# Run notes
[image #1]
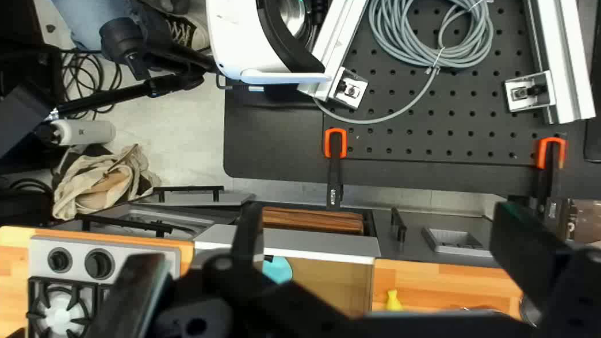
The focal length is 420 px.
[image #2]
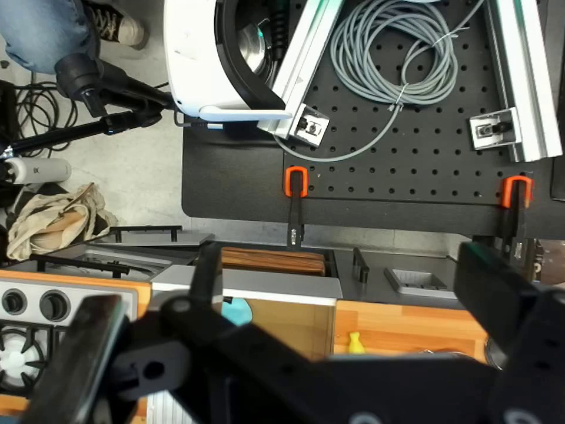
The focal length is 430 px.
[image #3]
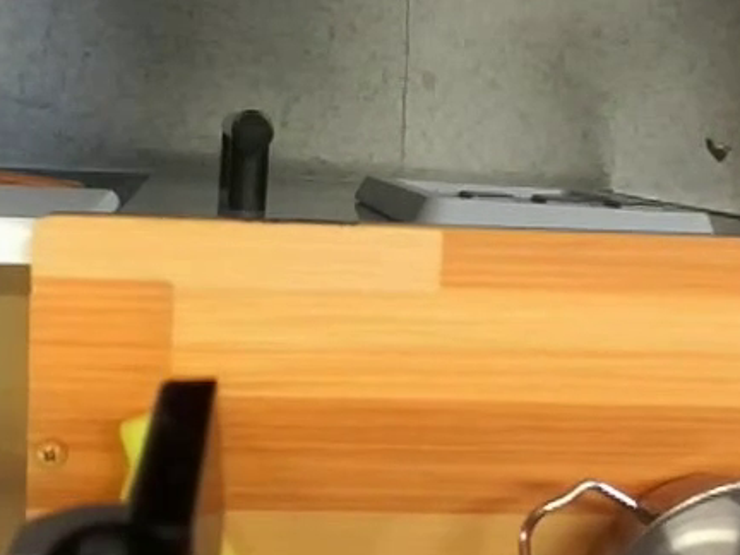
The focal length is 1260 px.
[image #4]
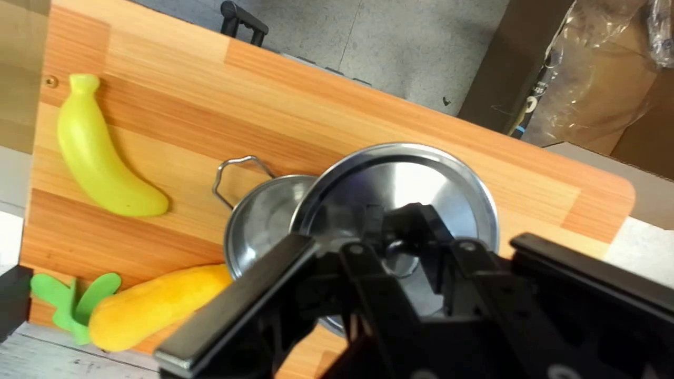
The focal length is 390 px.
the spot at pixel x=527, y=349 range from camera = 7.5 centimetres
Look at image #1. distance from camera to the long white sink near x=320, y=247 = 83.4 centimetres
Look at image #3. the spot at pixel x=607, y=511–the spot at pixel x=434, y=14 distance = 63.5 centimetres
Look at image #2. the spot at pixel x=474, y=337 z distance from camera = 71.1 centimetres
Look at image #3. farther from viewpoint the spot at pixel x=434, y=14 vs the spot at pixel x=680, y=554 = The spot at pixel x=434, y=14
